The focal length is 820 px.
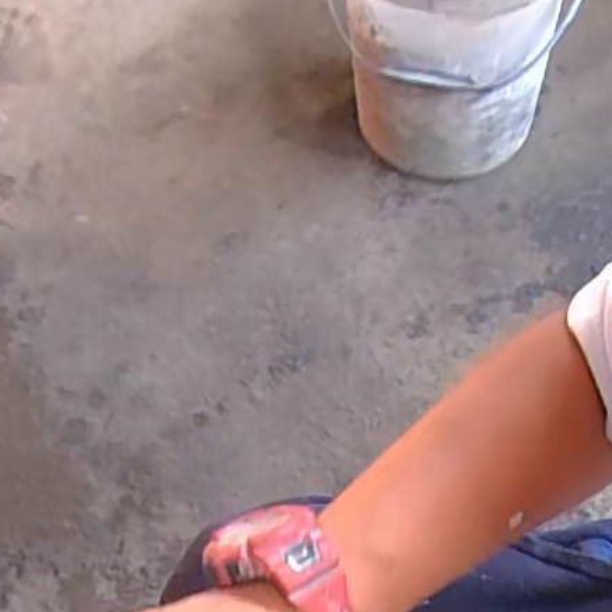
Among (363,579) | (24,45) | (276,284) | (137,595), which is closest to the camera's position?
(363,579)

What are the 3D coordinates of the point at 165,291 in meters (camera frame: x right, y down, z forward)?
(-0.188, -0.013, 1.153)

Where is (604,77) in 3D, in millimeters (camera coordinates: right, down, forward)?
(451, -335, 1284)

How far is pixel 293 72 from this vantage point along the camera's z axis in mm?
1372

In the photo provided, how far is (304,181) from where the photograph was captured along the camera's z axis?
1202 mm

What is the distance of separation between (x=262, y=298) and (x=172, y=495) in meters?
0.296

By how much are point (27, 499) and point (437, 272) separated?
0.592 metres

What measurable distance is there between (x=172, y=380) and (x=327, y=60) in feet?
1.915

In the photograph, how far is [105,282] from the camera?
3.759 feet

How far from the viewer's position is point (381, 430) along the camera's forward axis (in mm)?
972

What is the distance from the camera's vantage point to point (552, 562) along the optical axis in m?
0.511

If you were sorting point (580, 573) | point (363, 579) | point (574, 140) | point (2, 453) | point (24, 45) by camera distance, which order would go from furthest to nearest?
1. point (24, 45)
2. point (574, 140)
3. point (2, 453)
4. point (580, 573)
5. point (363, 579)

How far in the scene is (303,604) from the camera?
0.321m

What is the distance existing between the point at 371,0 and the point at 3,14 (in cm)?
73.8

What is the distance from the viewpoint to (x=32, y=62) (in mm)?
1398

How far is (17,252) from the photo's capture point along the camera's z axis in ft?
3.915

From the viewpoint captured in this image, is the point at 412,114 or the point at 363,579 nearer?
the point at 363,579

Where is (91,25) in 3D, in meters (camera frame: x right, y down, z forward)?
(-0.325, -0.418, 1.400)

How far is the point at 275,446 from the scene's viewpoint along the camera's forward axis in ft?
3.228

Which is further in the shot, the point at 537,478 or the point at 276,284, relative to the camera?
the point at 276,284

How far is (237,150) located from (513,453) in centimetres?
92.3

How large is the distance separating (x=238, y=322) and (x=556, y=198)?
468 millimetres

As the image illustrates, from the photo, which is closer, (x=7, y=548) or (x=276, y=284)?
(x=7, y=548)
